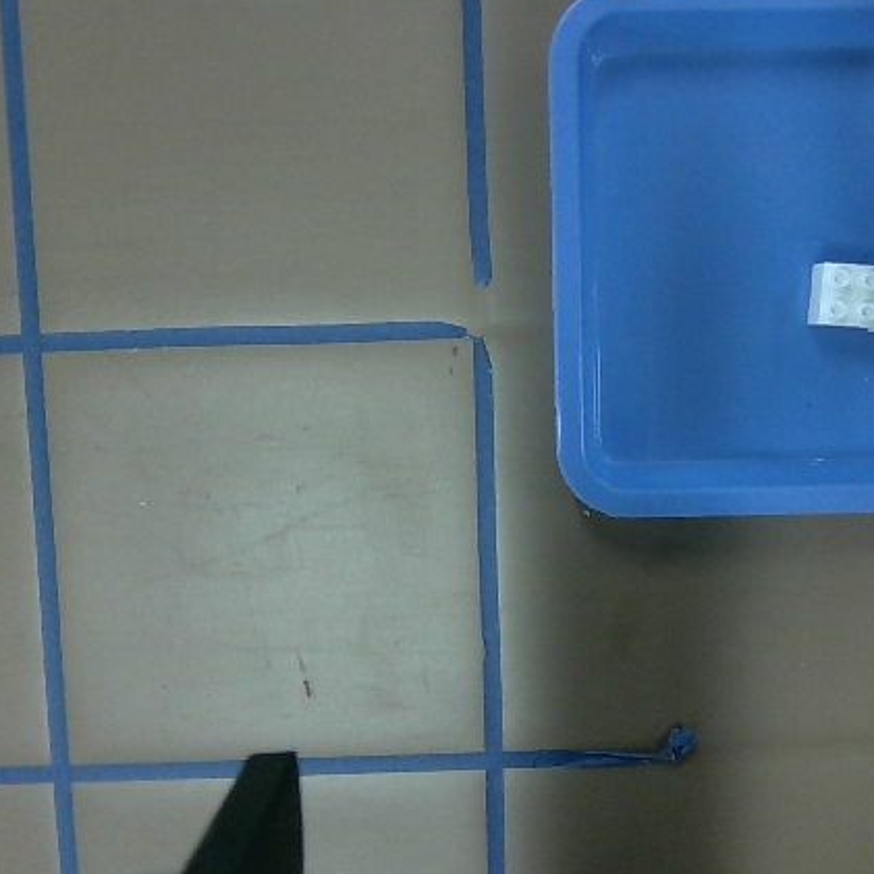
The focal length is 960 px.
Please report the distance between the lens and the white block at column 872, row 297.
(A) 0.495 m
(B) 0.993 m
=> (A)
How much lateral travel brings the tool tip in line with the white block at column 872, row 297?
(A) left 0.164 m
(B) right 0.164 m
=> (B)
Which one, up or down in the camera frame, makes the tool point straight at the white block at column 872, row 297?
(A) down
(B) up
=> (B)
